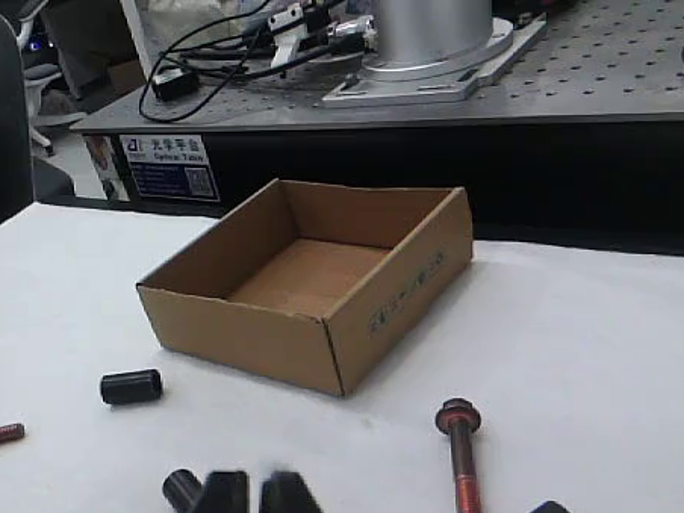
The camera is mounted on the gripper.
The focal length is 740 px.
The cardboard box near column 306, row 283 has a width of 18.0 cm.
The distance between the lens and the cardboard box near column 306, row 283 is 48.9 cm.
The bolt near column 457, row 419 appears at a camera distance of 33.9 cm.
